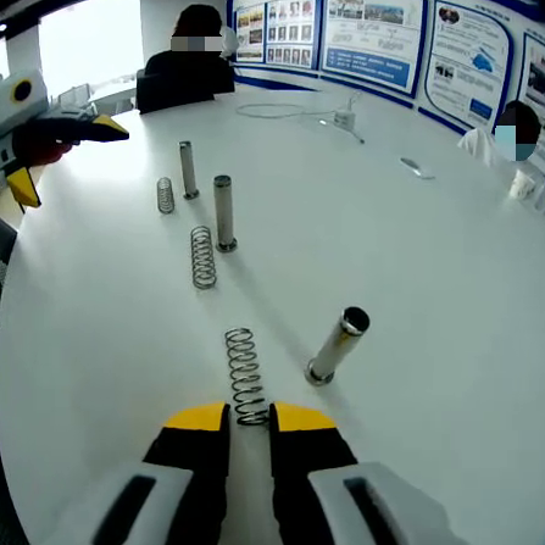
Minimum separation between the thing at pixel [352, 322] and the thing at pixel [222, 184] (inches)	4
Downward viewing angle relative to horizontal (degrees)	48
